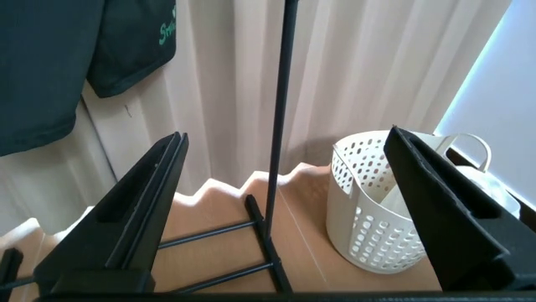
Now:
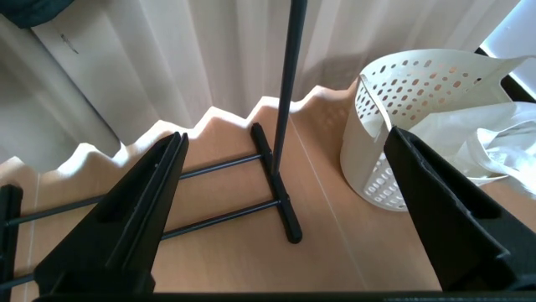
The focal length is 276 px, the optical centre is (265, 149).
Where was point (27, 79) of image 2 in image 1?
[64, 148]
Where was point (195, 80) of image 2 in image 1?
[199, 154]
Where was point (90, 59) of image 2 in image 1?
[119, 133]
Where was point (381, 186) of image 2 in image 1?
[362, 243]
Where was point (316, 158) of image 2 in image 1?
[304, 224]
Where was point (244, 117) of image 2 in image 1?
[238, 187]
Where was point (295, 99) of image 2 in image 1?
[282, 173]
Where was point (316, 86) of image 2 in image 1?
[301, 163]
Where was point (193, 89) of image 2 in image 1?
[196, 162]
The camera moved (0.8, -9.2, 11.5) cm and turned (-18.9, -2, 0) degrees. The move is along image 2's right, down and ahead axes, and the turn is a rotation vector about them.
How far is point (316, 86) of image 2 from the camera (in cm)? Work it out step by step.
In image 1: (301, 163)
Lens distortion: small
With the camera's turn undone = (301, 163) rotated by (18.9, 2, 0) degrees = (313, 70)
Disparity in y = 70 - 86 = -16 px
Pixels from centre = 70 - 149 = -79 px
Depth = (focal length * move down - pixels from centre * move ahead) / disparity = (276 * (-9.2) - (-79) * 11.5) / (-16) = (-2539.2 - (-908.5)) / (-16) = -1630.7 / (-16) = 101.9 cm
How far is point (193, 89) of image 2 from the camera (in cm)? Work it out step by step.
In image 1: (196, 162)
Lens distortion: small
With the camera's turn undone = (196, 162) rotated by (18.9, 2, 0) degrees = (204, 69)
Disparity in y = 69 - 89 = -20 px
Pixels from centre = 69 - 149 = -80 px
Depth = (focal length * move down - pixels from centre * move ahead) / disparity = (276 * (-9.2) - (-80) * 11.5) / (-20) = (-2539.2 - (-920)) / (-20) = -1619.2 / (-20) = 81.0 cm
